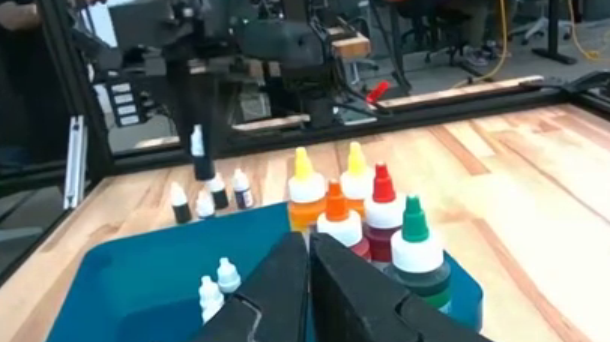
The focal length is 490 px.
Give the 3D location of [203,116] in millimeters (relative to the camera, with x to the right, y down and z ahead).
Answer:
(-85, -46, 403)

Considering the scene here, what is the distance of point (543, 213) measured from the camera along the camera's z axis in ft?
1.537

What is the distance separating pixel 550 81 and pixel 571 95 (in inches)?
2.50

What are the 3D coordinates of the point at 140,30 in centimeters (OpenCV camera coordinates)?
(-12.0, -10.2, 34.6)

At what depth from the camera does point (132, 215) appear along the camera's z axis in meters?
0.617

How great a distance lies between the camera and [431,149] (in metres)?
0.672

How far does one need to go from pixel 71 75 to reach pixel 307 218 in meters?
0.512

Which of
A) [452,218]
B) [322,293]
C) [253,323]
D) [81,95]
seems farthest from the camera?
[81,95]

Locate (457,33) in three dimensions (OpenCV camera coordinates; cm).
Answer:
(125.6, -114.3, 417.8)

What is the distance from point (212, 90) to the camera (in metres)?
0.394

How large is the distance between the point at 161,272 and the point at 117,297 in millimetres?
43

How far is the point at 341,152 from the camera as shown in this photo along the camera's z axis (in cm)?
71.1

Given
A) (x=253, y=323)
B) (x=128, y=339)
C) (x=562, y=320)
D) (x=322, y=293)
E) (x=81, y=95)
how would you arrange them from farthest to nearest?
(x=81, y=95) → (x=128, y=339) → (x=562, y=320) → (x=322, y=293) → (x=253, y=323)

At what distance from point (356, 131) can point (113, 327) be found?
48.6 centimetres

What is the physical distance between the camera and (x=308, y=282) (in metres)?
0.090

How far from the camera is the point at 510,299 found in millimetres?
361

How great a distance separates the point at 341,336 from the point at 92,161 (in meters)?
0.764

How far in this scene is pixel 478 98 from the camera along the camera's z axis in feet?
2.645

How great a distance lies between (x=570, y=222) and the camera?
0.448m

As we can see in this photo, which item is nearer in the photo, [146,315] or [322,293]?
[322,293]

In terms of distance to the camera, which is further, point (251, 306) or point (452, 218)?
point (452, 218)

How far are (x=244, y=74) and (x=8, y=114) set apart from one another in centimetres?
200.2

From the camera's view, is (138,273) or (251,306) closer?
(251,306)
